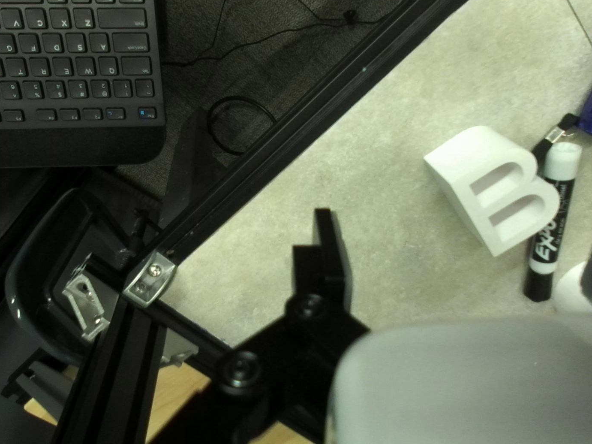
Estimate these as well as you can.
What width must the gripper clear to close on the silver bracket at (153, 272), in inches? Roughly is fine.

Around 1 inch across.

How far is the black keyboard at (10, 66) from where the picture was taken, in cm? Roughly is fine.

Maybe 40 centimeters.

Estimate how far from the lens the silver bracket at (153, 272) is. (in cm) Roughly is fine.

It's roughly 31 centimeters from the lens.

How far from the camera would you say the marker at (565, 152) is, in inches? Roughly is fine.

11 inches or so.

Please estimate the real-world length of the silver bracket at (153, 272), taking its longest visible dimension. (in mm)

37 millimeters.

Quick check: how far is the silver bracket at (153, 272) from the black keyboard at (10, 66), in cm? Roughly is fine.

approx 24 centimeters

